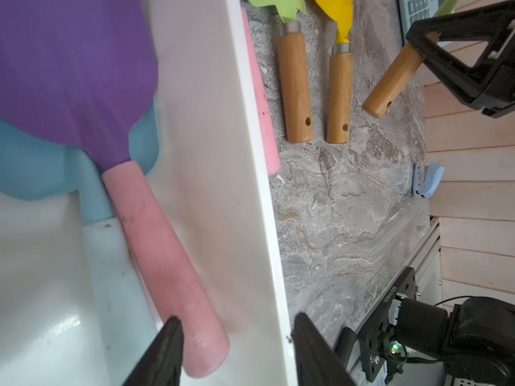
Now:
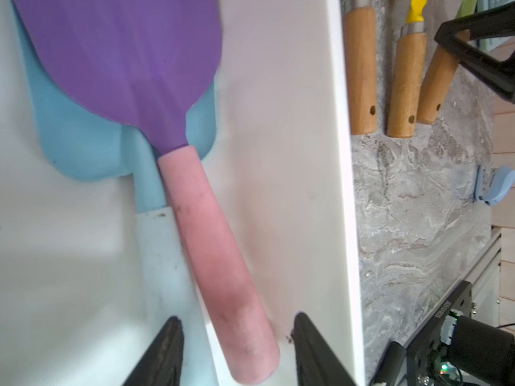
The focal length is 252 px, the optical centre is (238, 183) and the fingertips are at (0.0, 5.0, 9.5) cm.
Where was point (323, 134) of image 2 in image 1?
[242, 148]
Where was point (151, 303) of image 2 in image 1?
[100, 308]
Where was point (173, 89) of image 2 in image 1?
[113, 112]
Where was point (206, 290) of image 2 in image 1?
[154, 291]
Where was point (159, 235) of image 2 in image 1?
[105, 244]
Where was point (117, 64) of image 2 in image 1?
[59, 92]
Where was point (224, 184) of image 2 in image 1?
[168, 194]
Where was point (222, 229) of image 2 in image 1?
[167, 234]
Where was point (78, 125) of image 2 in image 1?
[20, 148]
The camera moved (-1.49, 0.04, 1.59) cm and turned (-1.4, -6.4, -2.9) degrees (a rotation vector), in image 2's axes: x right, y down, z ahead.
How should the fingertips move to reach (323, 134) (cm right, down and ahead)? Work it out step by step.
Same point in image 1: (242, 148)
Lens distortion: small
Corrected for the turn = (242, 148) rotated by (1.4, 6.4, 2.9) degrees = (272, 142)
Shift in x = 272 - 323 = -51 px
Pixels from centre = 272 - 238 = 34 px
Depth = (focal length * move right - pixels from centre * move ahead) / shift = (252 * (-1.49) - 34 * 1.59) / (-51) = (-375.48 - 54.06) / (-51) = -429.54 / (-51) = 8.4 cm
Right of the camera = (x - centre x) * depth / focal length = (323 - 238) * 8.4 / 252 = 2.8 cm
Down from the camera = (y - centre y) * depth / focal length = (134 - 183) * 8.4 / 252 = -1.6 cm
From the fingertips = (right, down, depth) - fingertips = (2.8, -1.6, 8.4) - (0.0, 5.0, 9.5) = (2.8, -6.6, -1.1) cm
Is that point where the fingertips would close? no
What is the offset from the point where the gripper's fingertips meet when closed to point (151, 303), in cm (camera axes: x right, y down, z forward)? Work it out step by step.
Same point in image 1: (100, 308)
Lens distortion: small
Corrected for the turn = (100, 308) rotated by (1.4, 6.4, 2.9) degrees = (130, 288)
Shift in x = 130 - 151 = -21 px
Pixels from centre = 130 - 238 = -108 px
Depth = (focal length * move right - pixels from centre * move ahead) / shift = (252 * (-1.49) - (-108) * 1.59) / (-21) = (-375.48 - (-171.72)) / (-21) = -203.76 / (-21) = 9.7 cm
Right of the camera: about -3.4 cm
Down from the camera: about 4.3 cm
From the fingertips = (right, down, depth) - fingertips = (-3.4, 4.3, 9.7) - (0.0, 5.0, 9.5) = (-3.4, -0.7, 0.2) cm
Is that point where the fingertips would close? maybe
